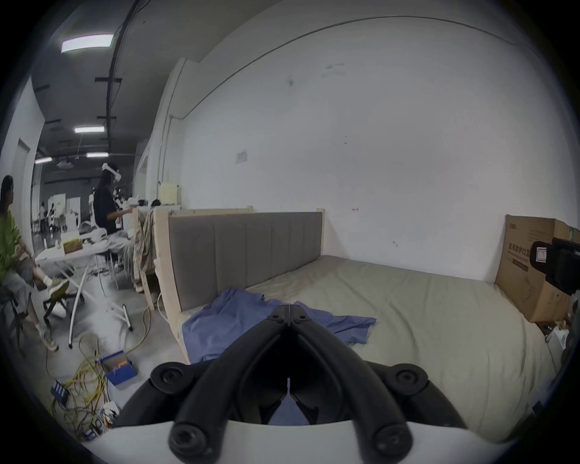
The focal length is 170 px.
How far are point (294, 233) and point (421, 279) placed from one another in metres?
0.873

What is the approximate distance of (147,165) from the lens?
2937mm

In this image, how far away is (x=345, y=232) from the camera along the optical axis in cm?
133.2

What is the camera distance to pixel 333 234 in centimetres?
139.2

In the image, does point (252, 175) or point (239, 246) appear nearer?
point (239, 246)

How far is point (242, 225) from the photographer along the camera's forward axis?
0.706 m

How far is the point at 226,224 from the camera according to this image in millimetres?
640

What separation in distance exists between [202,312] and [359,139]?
4.869 feet

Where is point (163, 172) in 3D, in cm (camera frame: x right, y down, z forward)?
(-301.3, -143.3, 320.1)

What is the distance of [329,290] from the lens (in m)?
0.776

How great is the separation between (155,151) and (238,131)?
278.0 cm

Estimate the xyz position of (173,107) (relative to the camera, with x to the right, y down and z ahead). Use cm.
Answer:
(-285.6, -308.8, 280.5)

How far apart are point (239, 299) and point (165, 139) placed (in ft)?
14.802

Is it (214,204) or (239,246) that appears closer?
(239,246)

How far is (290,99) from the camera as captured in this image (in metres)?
1.466

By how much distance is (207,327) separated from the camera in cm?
44.4

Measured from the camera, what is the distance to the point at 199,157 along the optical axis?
2654mm

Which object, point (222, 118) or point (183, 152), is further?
point (183, 152)

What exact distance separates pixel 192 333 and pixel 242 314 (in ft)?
0.606

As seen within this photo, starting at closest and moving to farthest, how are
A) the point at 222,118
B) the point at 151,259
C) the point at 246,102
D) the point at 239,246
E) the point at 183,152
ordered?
the point at 239,246 < the point at 151,259 < the point at 246,102 < the point at 222,118 < the point at 183,152

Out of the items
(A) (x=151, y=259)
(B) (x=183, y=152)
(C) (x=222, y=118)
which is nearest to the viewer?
(A) (x=151, y=259)

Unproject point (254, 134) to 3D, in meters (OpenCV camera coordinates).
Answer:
(-0.425, -1.166, 1.804)

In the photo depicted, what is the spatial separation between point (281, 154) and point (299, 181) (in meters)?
0.368
